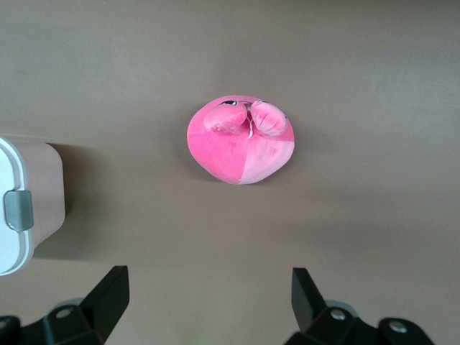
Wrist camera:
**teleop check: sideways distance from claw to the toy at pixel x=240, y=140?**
Roughly 2.6 cm right.

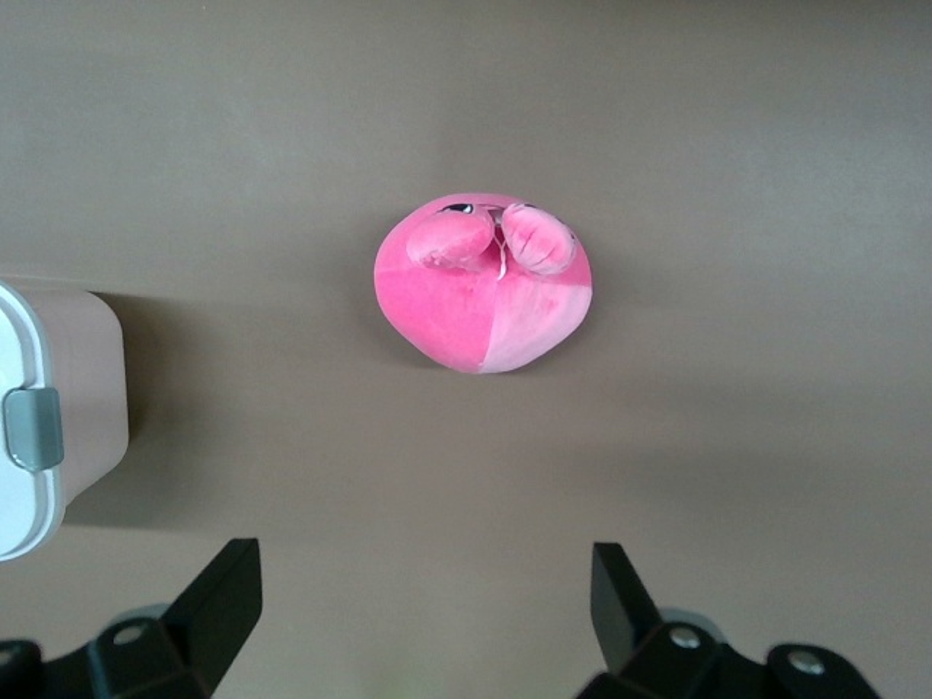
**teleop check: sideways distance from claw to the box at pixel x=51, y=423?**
Roughly 31.8 cm left.

